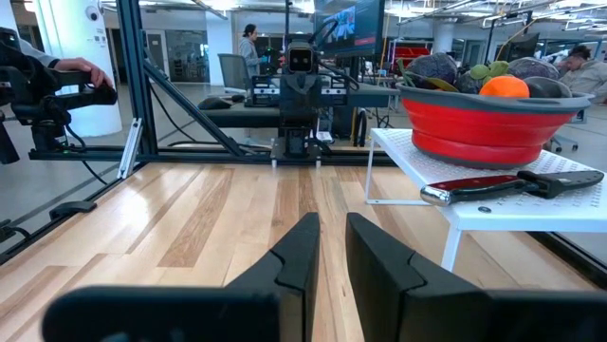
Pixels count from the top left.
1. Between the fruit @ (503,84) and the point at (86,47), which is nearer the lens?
the fruit @ (503,84)
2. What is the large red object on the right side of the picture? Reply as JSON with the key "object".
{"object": "bowl"}
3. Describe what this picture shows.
A robot gripper's black fingers reach over a wooden tabletop in an open workspace, with a container of produce and a handled tool on a small white stand to the right and people in the background.
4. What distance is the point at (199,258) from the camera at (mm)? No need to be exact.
about 399 mm
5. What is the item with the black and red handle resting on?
A small white table
